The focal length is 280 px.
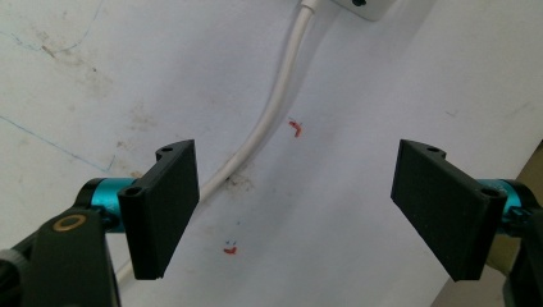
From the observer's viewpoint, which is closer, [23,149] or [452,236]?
[452,236]

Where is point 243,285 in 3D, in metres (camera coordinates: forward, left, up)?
(0.198, 0.020, -0.094)

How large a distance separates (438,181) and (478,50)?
14.4 cm

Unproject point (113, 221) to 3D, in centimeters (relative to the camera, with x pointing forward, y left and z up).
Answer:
(7.5, 4.3, -1.8)

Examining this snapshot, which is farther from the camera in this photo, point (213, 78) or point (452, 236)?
point (213, 78)

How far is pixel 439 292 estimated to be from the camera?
19.4 cm

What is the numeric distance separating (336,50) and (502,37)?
4.13 inches

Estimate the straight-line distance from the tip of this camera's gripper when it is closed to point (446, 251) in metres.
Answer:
0.057

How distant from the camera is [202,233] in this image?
194mm

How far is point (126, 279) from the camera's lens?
19.9 centimetres

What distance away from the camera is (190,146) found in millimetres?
102

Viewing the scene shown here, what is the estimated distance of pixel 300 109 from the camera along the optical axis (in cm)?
18.3

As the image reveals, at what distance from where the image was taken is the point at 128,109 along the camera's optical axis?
187 millimetres

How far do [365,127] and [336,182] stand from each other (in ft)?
0.135

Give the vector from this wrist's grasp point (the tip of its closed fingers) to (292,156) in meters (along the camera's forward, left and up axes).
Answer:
(0.073, -0.004, 0.005)

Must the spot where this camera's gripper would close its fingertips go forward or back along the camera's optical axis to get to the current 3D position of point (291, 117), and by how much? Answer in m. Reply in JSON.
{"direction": "forward", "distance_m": 0.070}

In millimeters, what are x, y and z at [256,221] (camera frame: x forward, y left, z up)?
(192, 10, -47)

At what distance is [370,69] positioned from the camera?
0.179 metres

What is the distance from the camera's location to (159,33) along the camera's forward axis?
180 mm

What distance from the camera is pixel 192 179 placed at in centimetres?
10.3

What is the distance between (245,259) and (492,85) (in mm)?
201

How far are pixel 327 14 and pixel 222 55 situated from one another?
72 mm

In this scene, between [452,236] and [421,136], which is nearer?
[452,236]

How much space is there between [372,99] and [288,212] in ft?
0.307

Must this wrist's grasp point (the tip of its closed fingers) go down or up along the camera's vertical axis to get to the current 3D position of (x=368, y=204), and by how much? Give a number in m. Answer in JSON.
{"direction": "down", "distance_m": 0.027}
